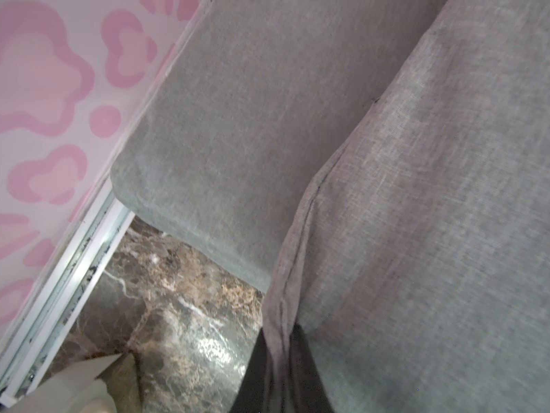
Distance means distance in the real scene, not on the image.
- pixel [18, 226]–pixel [105, 318] distance: 112 millimetres.
- pixel [543, 362]–pixel [75, 222] distance: 362 millimetres.
- pixel [141, 153]–pixel [209, 63] distance: 89 millimetres.
- pixel [105, 318] distance from lens: 216 millimetres.
- pixel [75, 222] observed depth: 262 millimetres.
- camera-to-pixel [18, 226] distance: 217 millimetres.
- pixel [141, 153] camera depth: 190 millimetres.
